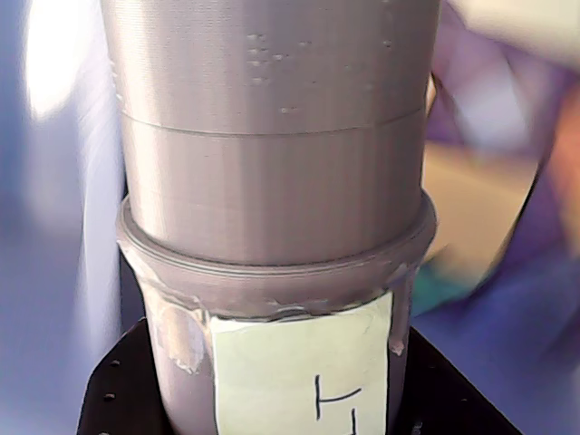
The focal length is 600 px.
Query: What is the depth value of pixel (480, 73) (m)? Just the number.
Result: 0.23
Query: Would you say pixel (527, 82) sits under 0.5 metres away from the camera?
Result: yes
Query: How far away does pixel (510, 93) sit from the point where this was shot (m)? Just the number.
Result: 0.24
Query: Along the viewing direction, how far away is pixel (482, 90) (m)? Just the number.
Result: 0.24
